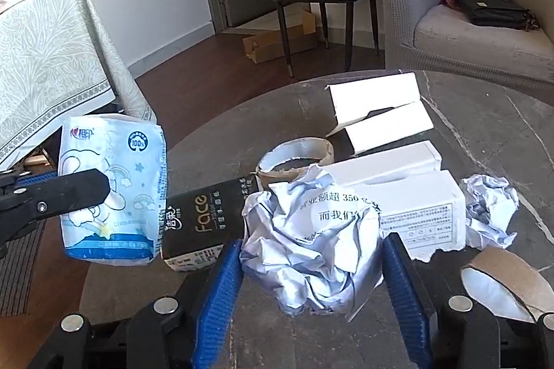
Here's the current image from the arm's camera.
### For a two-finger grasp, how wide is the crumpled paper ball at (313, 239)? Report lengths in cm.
Roughly 5cm.

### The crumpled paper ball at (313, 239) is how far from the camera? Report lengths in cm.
Roughly 11cm from the viewpoint.

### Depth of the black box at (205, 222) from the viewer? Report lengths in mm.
Maybe 202mm.

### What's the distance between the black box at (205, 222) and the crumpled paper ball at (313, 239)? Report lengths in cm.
Approximately 12cm.

